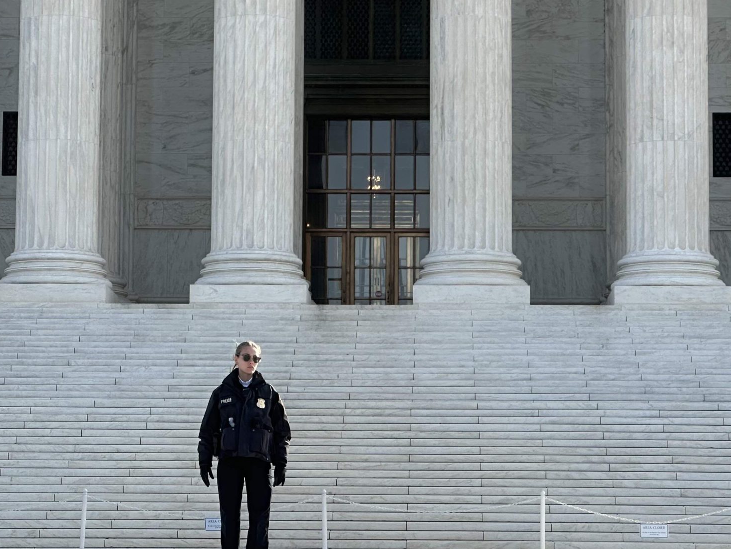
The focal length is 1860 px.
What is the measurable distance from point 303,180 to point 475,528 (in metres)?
29.1

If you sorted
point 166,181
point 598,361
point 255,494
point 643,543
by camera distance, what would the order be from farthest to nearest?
point 166,181 > point 598,361 > point 643,543 > point 255,494

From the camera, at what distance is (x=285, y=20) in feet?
159

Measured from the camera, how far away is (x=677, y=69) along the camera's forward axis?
48.3 meters

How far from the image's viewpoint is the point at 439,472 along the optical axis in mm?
35469

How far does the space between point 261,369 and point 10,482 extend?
757 centimetres

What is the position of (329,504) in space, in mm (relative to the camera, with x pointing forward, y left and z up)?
(34274, 670, -4211)

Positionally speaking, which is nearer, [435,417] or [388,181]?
[435,417]

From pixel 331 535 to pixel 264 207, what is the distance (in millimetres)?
16153

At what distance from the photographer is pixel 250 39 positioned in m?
48.2

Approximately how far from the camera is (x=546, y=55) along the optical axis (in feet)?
201

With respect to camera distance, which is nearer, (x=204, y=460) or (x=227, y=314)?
(x=204, y=460)

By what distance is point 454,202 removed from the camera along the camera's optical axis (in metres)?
48.0

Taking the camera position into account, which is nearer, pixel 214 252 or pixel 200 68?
pixel 214 252

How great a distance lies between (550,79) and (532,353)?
2026 cm

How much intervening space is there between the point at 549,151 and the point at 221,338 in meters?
20.3

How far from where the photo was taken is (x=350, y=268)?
203 ft

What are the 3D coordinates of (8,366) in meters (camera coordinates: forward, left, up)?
(42.48, 8.15, -2.10)

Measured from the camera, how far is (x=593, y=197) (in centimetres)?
6066

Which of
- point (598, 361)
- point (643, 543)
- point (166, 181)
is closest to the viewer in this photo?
point (643, 543)

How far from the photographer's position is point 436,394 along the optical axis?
4009 centimetres

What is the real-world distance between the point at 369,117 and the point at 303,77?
3890 millimetres

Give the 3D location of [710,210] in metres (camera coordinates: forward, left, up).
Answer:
(60.21, -11.17, 2.08)
